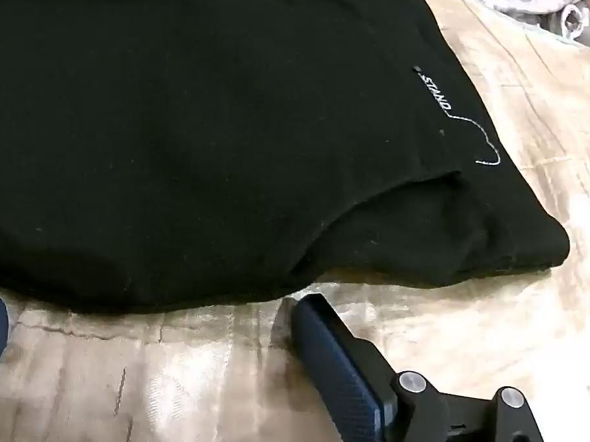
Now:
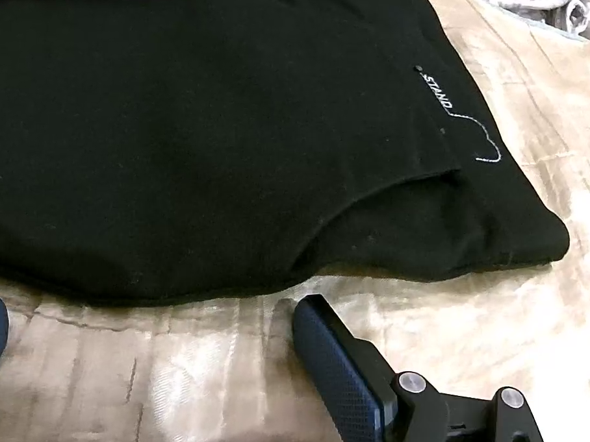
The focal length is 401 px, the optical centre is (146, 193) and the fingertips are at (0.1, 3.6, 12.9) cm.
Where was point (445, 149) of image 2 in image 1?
[445, 151]
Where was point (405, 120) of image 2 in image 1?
[404, 121]
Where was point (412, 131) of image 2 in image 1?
[412, 132]
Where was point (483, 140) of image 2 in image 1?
[482, 143]
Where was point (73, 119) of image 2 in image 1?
[62, 116]
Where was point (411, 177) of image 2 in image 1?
[412, 179]
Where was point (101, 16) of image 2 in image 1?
[92, 11]
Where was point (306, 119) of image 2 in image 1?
[302, 119]
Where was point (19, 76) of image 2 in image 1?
[7, 72]
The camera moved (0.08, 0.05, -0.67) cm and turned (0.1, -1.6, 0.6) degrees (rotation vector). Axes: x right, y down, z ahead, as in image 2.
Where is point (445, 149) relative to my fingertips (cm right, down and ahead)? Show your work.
Same point in image 1: (445, 151)
Lens distortion: noticeable, but triangulation still works here
With the camera's turn undone = (445, 151) rotated by (-0.1, 1.6, -0.6) degrees = (462, 148)
Parallax in x = 462 − 445 = 17 px
Pixels from centre = 462 − 146 = 316 px
Depth = (focal length × move right − pixels from centre × move ahead) ÷ parallax = (401 × 0.08 − 316 × (-0.67)) ÷ 17 = (32.08 − (-211.72)) ÷ 17 = 243.8 ÷ 17 = 14.3 cm
Right of the camera ≈ 13.5 cm
Down from the camera ≈ -2.0 cm
Offset = (right, down, depth) − fingertips = (13.5, -2.0, 14.3) − (0.1, 3.6, 12.9) = (13.4, -5.6, 1.4) cm
Between the fingers? no
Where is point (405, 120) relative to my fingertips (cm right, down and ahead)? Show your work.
Same point in image 1: (404, 121)
Lens distortion: noticeable, but triangulation still works here
With the camera's turn undone = (404, 121) rotated by (-0.1, 1.6, -0.6) degrees = (419, 118)
Parallax in x = 419 − 405 = 14 px
Pixels from centre = 419 − 146 = 273 px
Depth = (focal length × move right − pixels from centre × move ahead) ÷ parallax = (401 × 0.08 − 273 × (-0.67)) ÷ 14 = (32.08 − (-182.91)) ÷ 14 = 214.99 ÷ 14 = 15.4 cm
Right of the camera ≈ 11.9 cm
Down from the camera ≈ -3.3 cm
Offset = (right, down, depth) − fingertips = (11.9, -3.3, 15.4) − (0.1, 3.6, 12.9) = (11.8, -6.9, 2.5) cm
Between the fingers? no
